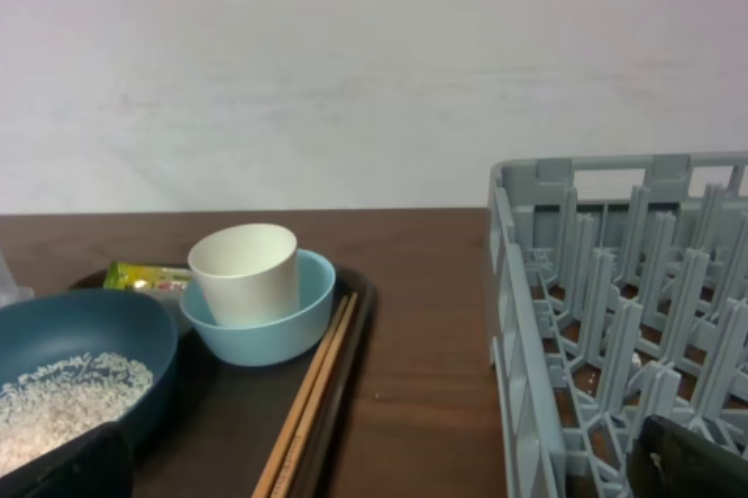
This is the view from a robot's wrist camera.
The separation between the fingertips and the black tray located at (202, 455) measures 25 cm.
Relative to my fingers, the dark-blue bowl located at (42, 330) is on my left.
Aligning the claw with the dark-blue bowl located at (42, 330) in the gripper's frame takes 26 cm to the left and 13 cm down.
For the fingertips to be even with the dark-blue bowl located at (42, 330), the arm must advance 27 cm.
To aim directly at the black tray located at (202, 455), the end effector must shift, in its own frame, down.
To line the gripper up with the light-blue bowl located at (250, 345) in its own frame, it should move 9 cm to the left and 12 cm down.
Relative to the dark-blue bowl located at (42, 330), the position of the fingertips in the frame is lower.
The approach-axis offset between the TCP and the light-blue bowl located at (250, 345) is 23 cm.
